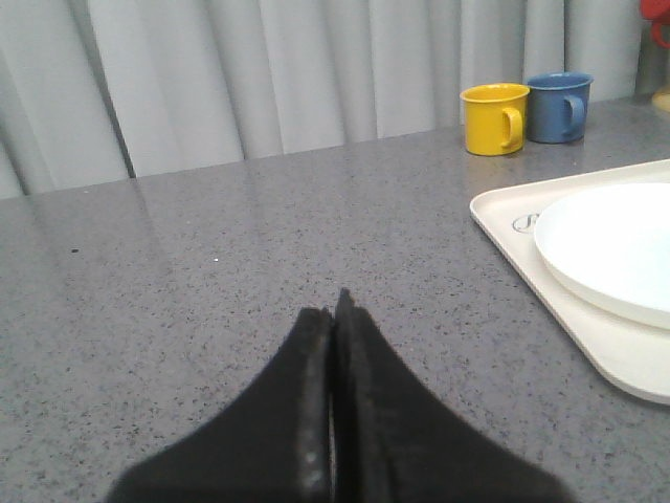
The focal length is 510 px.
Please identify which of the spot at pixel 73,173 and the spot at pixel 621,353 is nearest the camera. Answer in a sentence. The spot at pixel 621,353 is nearer.
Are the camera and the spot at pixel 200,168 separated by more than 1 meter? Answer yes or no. no
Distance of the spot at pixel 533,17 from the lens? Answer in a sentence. I'd say 0.686 meters.
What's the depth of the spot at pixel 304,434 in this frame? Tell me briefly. Around 0.069 meters.
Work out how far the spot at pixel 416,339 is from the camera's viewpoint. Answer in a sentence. I'd estimate 0.334 meters.
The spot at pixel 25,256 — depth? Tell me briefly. About 0.535 meters from the camera.
